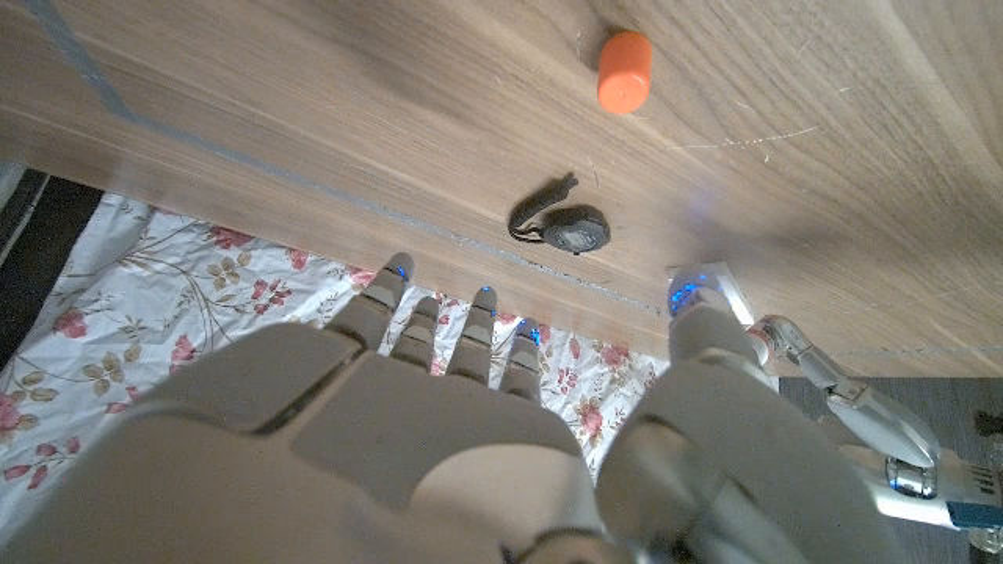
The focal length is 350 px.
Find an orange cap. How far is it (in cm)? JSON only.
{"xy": [624, 57], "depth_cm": 17.4}
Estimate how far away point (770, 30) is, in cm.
16.7
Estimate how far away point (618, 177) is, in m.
0.281
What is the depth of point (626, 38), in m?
0.176
